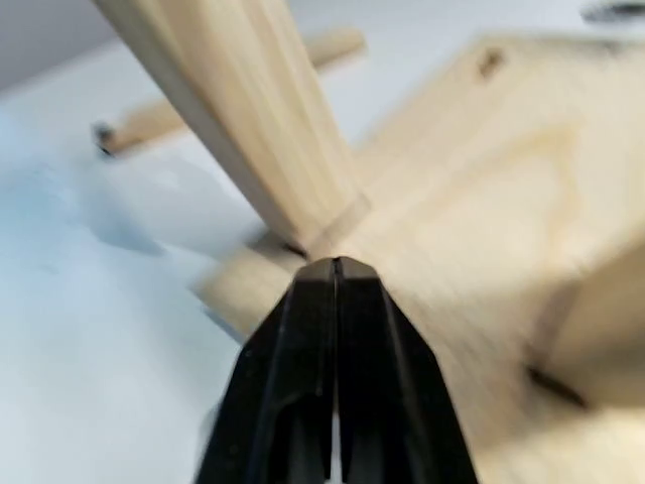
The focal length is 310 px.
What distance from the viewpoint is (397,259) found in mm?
113

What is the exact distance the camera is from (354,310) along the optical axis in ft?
0.22

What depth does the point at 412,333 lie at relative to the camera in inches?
2.57

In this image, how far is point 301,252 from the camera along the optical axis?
4.94 inches

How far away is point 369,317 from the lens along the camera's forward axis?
6.6 cm

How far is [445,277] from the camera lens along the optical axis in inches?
4.07

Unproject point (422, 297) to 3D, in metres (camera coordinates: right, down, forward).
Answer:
(0.032, 0.013, 0.102)

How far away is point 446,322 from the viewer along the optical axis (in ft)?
0.32

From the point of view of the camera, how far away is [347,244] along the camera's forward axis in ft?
0.41

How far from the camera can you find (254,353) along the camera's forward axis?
0.204ft
